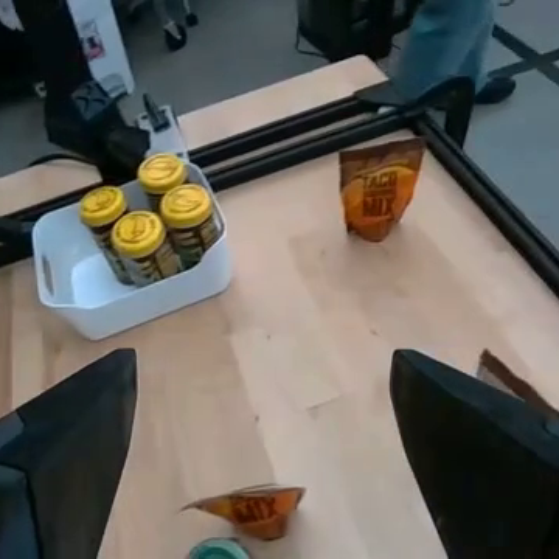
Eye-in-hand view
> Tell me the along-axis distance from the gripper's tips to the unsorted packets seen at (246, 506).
183 mm along the approach axis.
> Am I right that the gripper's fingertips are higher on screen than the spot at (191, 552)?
Yes.
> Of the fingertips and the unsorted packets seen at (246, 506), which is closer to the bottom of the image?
The unsorted packets seen at (246, 506) is closer to the bottom edge than the fingertips.
